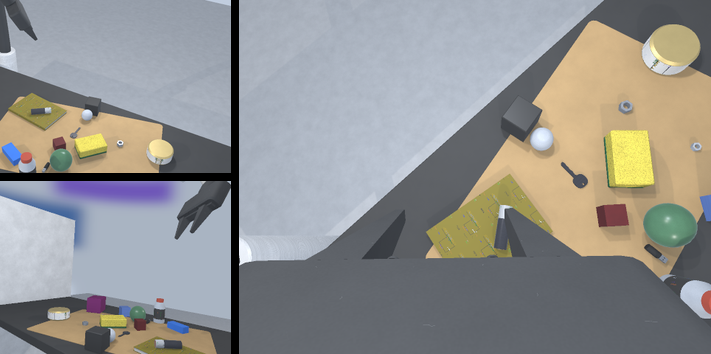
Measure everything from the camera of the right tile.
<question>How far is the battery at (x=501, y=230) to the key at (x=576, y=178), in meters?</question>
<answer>0.16 m</answer>
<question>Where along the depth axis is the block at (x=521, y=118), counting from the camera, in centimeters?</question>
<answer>45 cm</answer>
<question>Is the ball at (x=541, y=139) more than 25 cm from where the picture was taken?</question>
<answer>yes</answer>
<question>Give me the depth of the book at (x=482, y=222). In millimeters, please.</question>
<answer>452 mm</answer>
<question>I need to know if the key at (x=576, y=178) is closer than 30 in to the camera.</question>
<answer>yes</answer>
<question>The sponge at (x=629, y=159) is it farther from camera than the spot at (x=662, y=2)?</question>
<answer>no</answer>
